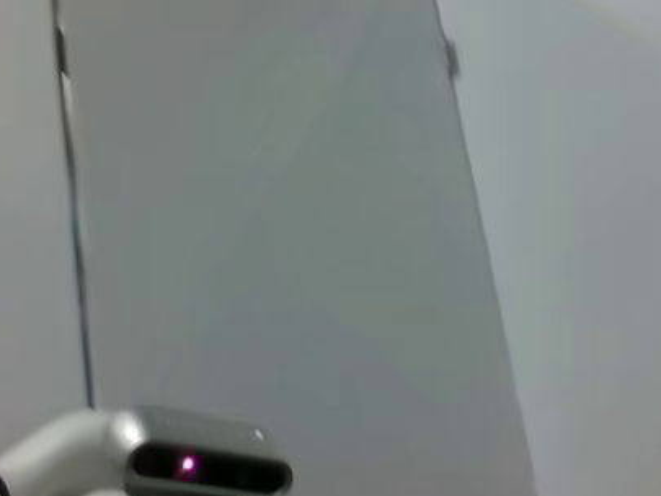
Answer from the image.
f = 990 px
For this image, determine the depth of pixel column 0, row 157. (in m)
0.873 m.
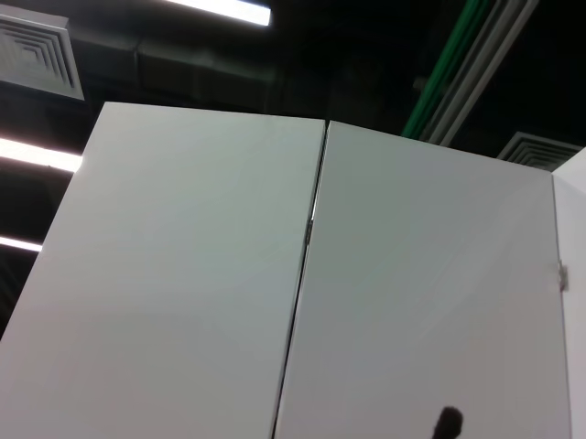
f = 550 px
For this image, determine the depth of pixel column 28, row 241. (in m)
4.623 m.
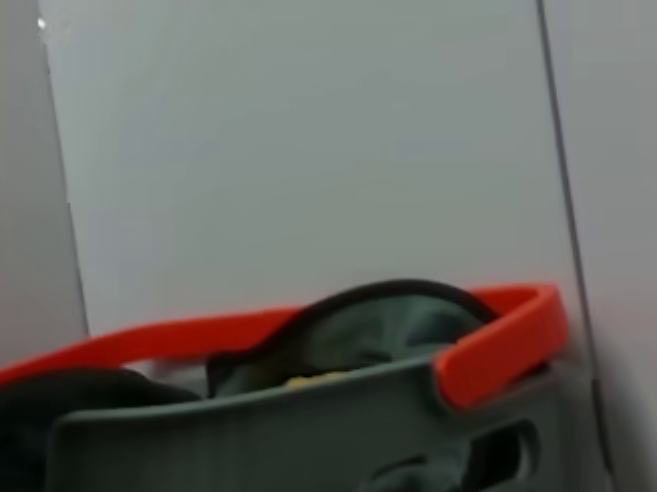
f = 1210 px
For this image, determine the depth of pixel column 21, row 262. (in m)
0.827 m.
